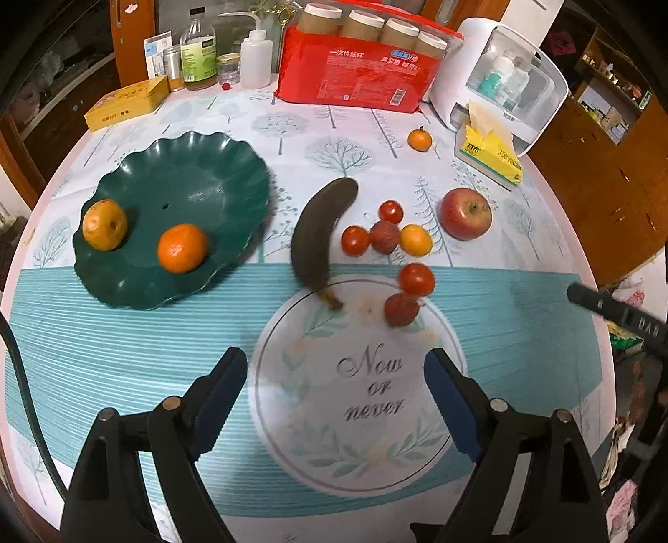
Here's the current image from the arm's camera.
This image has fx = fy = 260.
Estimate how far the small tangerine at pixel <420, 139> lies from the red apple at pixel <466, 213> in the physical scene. I'd say 175mm.
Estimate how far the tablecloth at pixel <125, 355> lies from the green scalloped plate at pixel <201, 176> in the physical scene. I'd say 215mm.
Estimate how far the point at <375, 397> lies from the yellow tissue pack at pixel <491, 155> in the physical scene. I'd say 430mm.
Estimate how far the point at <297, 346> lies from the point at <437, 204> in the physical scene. I'd say 258mm.
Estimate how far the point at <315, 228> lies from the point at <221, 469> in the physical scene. I'd say 224mm.
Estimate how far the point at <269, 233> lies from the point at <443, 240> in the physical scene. I'd say 202mm.
